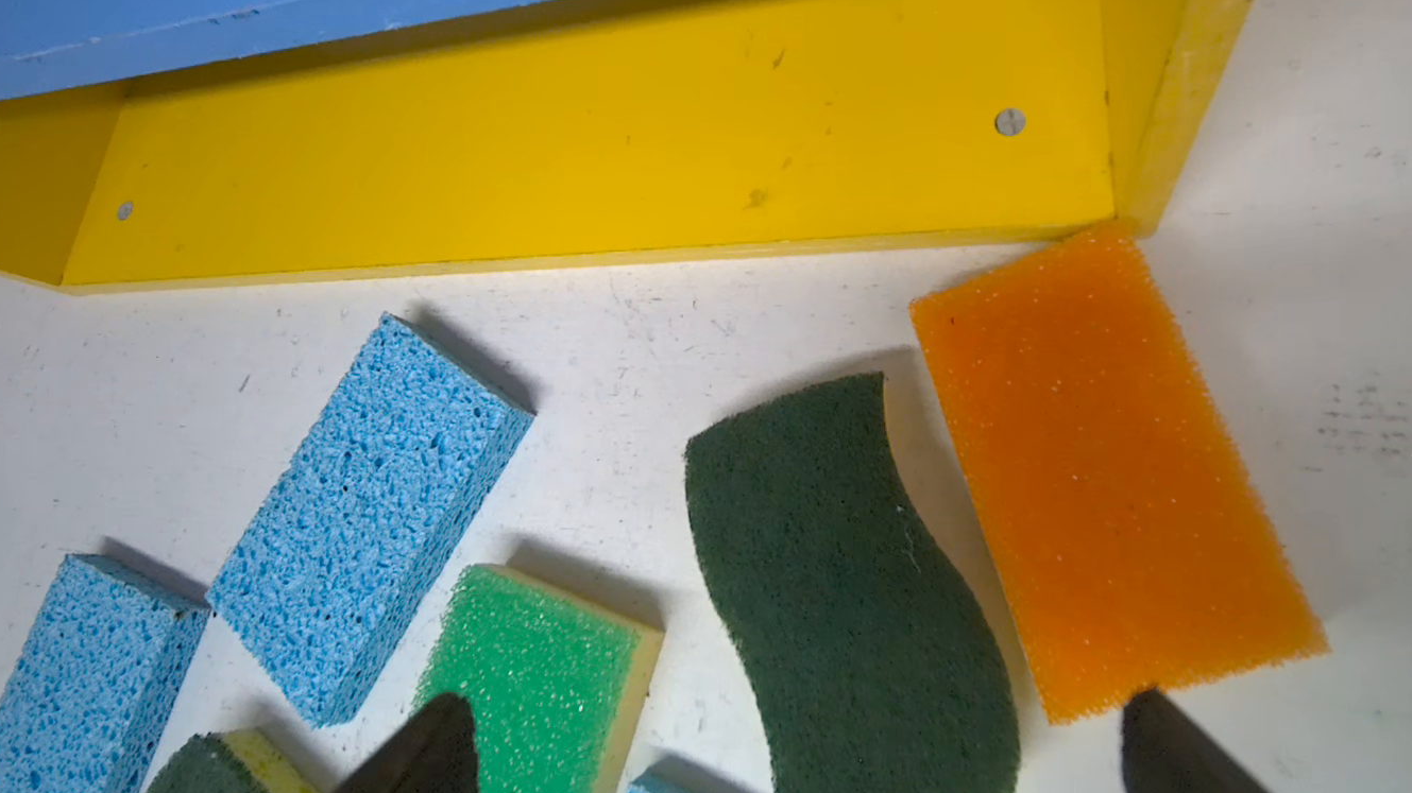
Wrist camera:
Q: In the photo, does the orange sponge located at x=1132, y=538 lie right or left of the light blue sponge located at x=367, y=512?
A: right
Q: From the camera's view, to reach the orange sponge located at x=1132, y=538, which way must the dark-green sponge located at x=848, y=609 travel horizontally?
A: right
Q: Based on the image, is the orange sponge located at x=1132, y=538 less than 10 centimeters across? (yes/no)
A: Yes
